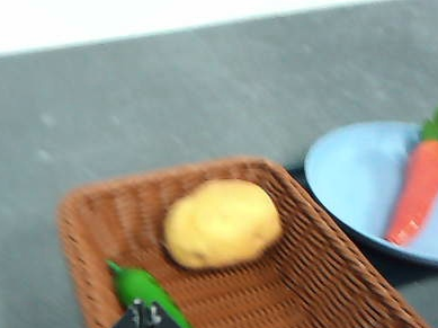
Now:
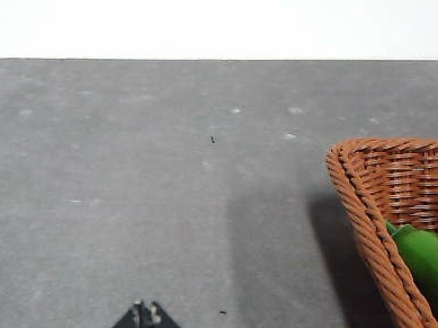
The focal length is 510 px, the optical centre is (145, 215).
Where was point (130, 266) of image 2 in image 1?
out of view
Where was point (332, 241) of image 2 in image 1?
hidden
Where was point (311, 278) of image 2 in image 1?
[66, 319]
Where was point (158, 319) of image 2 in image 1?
on the gripper
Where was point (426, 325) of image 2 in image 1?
out of view
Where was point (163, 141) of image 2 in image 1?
out of view
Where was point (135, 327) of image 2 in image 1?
on the gripper
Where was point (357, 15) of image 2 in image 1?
out of view
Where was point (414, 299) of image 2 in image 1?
out of view
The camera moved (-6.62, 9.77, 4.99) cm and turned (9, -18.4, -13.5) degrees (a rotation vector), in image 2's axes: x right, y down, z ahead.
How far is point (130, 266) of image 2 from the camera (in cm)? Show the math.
In image 1: out of view, so can't triangulate
Estimated depth ≈ 33.9 cm
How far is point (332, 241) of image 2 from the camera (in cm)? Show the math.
In image 1: hidden, so can't triangulate
Estimated depth ≈ 35.9 cm
